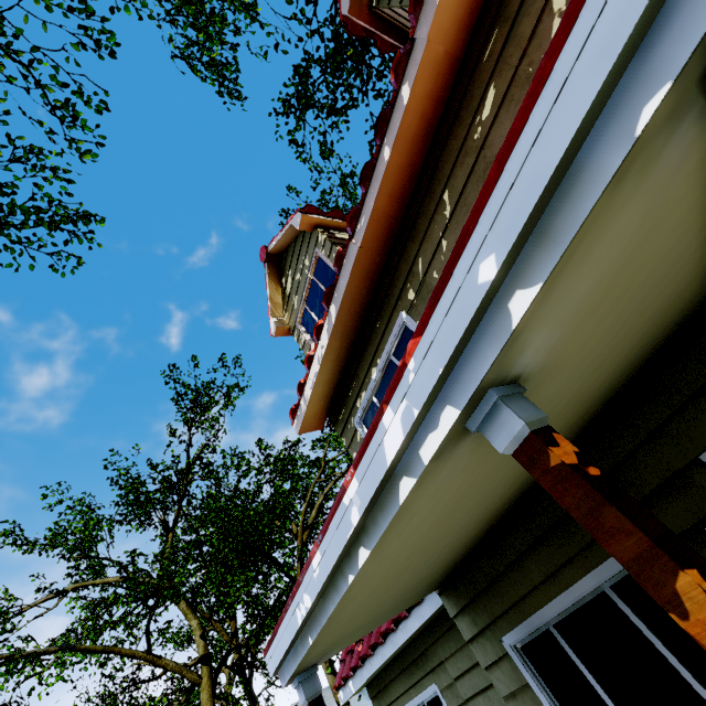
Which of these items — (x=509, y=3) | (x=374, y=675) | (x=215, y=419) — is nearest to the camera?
(x=509, y=3)

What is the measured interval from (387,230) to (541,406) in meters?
3.11

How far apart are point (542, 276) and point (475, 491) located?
1.60 meters

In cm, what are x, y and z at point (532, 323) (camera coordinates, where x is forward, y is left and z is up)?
(118, -60, 10)

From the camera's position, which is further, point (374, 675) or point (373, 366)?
point (374, 675)

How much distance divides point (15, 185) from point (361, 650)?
43.6ft

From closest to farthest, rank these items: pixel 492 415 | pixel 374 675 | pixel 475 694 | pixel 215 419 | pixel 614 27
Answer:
pixel 614 27 → pixel 492 415 → pixel 475 694 → pixel 374 675 → pixel 215 419

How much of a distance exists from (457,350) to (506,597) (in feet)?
11.1

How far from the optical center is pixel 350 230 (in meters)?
4.33

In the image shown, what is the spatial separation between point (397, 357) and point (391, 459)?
10.1 feet

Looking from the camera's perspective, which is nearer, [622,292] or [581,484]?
[581,484]

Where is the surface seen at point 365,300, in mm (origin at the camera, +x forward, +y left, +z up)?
(4840, -174, 718)

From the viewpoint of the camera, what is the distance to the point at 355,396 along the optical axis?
5.33 metres

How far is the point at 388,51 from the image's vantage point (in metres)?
5.18

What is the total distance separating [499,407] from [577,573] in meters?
2.58

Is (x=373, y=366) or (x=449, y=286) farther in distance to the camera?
(x=373, y=366)

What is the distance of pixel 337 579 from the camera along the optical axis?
7.15ft

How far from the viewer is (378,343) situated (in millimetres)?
4816

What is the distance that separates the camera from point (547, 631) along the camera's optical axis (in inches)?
125

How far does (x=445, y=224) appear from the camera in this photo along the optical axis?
377 centimetres

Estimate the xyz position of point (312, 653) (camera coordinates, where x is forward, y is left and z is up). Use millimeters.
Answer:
(2771, 316, -2360)

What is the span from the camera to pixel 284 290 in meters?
7.20

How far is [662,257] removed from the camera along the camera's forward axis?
1.40m
